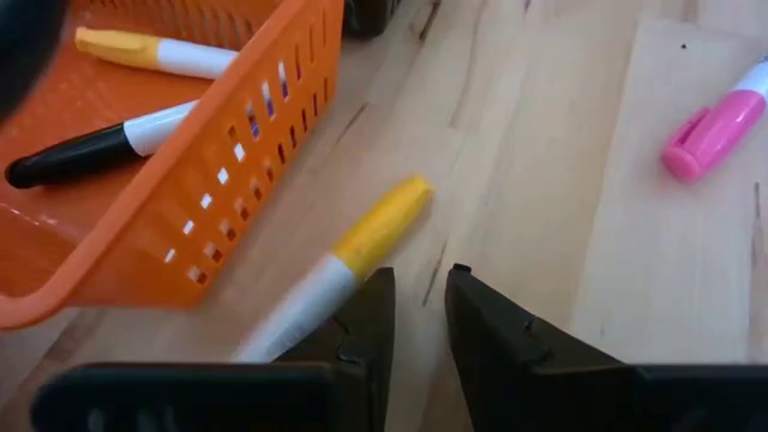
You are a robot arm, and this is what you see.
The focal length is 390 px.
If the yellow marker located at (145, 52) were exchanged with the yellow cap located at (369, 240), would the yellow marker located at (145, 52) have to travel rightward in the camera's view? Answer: Yes
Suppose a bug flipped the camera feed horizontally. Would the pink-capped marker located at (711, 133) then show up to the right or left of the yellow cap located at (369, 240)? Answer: Left
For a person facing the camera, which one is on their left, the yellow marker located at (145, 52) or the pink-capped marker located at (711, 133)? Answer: The pink-capped marker
